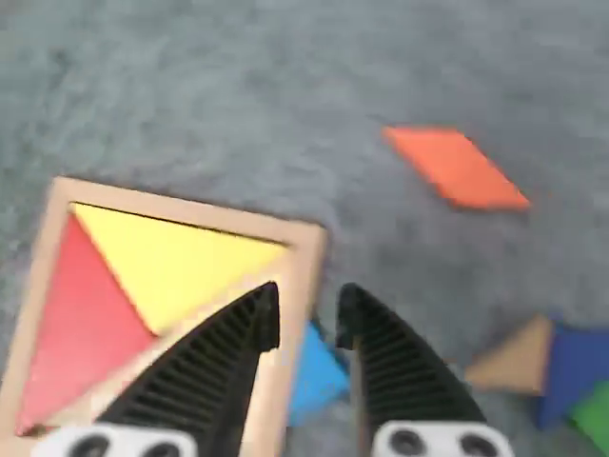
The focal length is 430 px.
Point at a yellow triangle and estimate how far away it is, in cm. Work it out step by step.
Pixel: (169, 266)
Edge pixels: (157, 334), (179, 223)
Size in the image = sqrt((179 - 157)^2 + (334 - 223)^2) = 113 px
True size: about 5.1 cm
Depth = focal length * true size / size in the image = 430 * 5.1 / 113 = 19.4 cm
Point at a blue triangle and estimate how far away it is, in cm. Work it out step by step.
Pixel: (578, 366)
Edge pixels: (546, 373), (597, 383)
Size in the image = sqrt((597 - 546)^2 + (383 - 373)^2) = 52 px
True size: about 2.5 cm
Depth = focal length * true size / size in the image = 430 * 2.5 / 52 = 20.7 cm
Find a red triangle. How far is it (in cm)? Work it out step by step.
Pixel: (91, 330)
Edge pixels: (41, 323), (144, 349)
Size in the image = sqrt((144 - 41)^2 + (349 - 323)^2) = 106 px
True size: about 4.7 cm
Depth = focal length * true size / size in the image = 430 * 4.7 / 106 = 19.1 cm
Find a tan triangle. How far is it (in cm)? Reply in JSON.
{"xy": [515, 367], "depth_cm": 20.2}
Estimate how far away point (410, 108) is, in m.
0.211
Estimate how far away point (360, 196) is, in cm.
20.9
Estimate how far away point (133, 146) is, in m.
0.204
